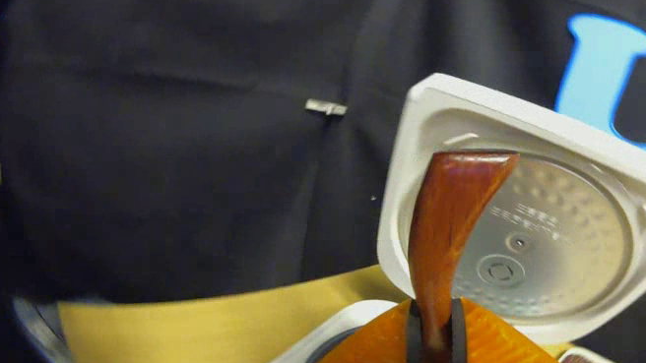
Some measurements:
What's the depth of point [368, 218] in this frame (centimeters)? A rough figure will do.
Point [368, 218] sits about 80 centimeters away.
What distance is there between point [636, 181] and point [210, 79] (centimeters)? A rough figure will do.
Close to 94 centimeters.
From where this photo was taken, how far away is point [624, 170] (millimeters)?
Looks like 117 millimeters.
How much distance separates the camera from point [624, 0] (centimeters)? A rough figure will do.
26 centimeters, roughly.
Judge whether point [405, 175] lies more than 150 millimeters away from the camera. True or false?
True.
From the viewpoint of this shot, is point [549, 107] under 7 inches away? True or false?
False.
